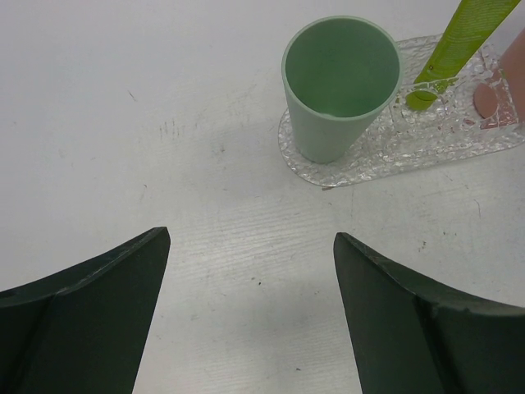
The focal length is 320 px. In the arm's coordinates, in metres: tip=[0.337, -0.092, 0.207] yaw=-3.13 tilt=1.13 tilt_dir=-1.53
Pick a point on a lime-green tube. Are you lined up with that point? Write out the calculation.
Lime-green tube: pixel (477, 18)
Spot straight below the gripper: (268, 262)
Offset right in the image ≈ 0.158 m
Offset up in the image ≈ 0.170 m
Image right, in the arm's axes = (cos(yaw), sin(yaw)) = (cos(-3.13), sin(-3.13)) = (-1.000, -0.012)
Image up, in the arm's axes = (-sin(yaw), cos(yaw)) = (0.012, -1.000)
Move = offset right · image right + offset up · image up = 0.158 · (-1.000, -0.012) + 0.170 · (0.012, -1.000) = (-0.156, -0.172) m
Target = tip + move = (0.337, -0.092) + (-0.156, -0.172) = (0.181, -0.264) m
Distance to move = √((-0.156)² + (-0.172)²) = 0.232 m
Lined up (within 0.02 m)? 0.232 ≥ 0.02, so no
